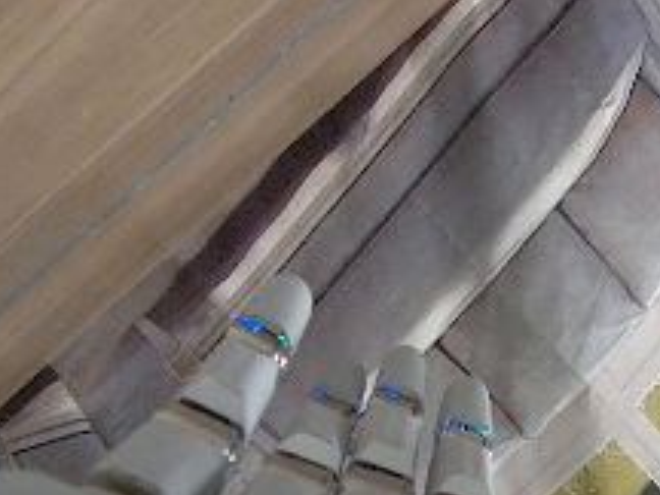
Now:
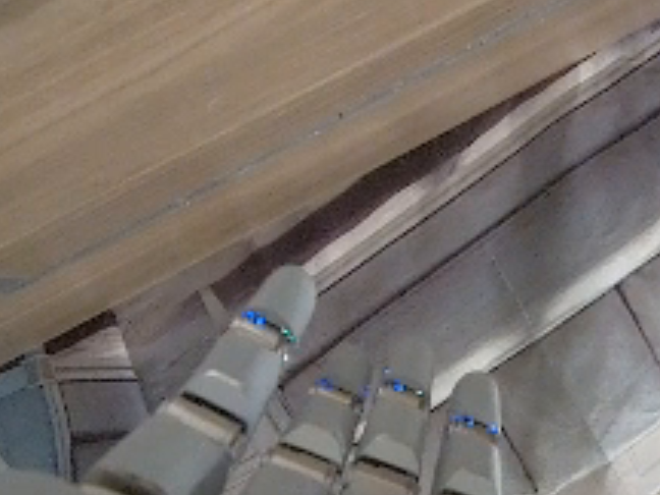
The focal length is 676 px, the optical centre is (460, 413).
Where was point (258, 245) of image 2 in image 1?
[184, 260]
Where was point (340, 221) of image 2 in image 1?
[263, 213]
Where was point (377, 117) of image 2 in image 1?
[271, 91]
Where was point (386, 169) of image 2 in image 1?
[298, 146]
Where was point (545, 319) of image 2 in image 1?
[493, 258]
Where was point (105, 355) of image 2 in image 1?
[54, 414]
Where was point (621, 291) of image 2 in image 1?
[563, 211]
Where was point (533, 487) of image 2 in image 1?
[518, 429]
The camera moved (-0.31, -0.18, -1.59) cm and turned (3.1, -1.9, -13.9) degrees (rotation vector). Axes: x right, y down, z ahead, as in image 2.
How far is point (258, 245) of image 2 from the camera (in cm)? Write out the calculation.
In image 1: (184, 260)
Lens distortion: small, but non-square pixels can throw off triangulation
Estimated depth ~ 70.3 cm
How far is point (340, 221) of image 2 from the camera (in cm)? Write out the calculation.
In image 1: (263, 213)
Lens distortion: small, but non-square pixels can throw off triangulation
Estimated depth ~ 71.6 cm
